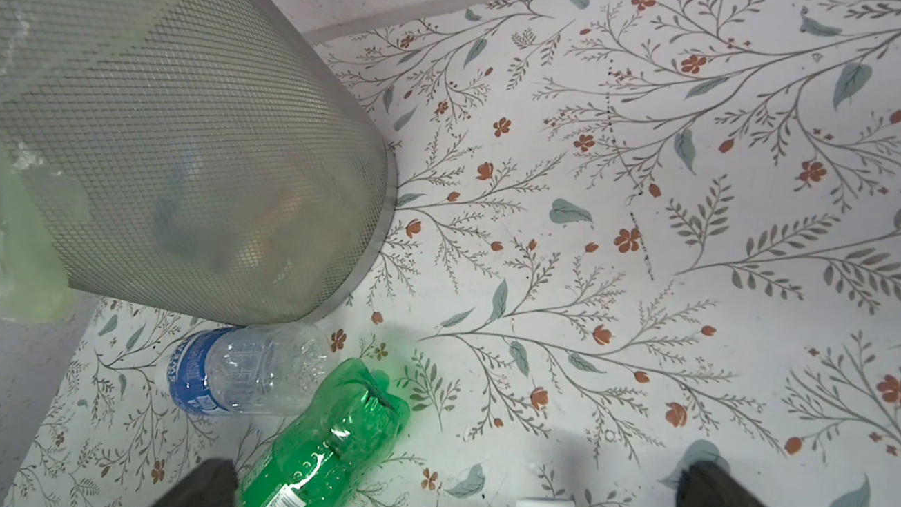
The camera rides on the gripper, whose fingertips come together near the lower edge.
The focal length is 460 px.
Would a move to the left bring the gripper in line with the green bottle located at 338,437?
yes

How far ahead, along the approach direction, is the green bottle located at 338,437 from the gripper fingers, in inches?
5.5 in

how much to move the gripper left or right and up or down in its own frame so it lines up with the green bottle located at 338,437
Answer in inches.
3.0 in left and 5.9 in down

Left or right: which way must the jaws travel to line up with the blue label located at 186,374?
left

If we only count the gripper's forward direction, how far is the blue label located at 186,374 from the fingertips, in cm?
20.8 cm

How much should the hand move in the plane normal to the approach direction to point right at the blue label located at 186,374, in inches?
8.4 in left and 6.6 in down

